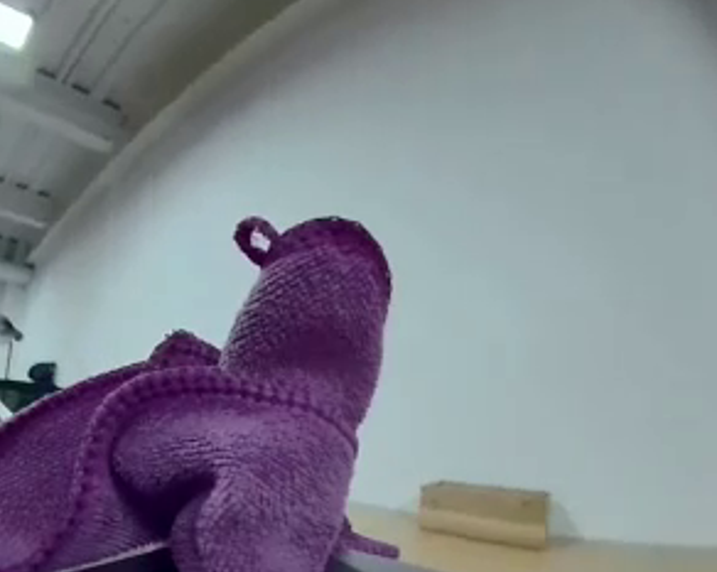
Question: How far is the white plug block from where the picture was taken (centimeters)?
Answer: No white plug block in this image

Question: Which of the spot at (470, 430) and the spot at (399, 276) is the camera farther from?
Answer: The spot at (399, 276)

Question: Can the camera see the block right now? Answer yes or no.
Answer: Yes

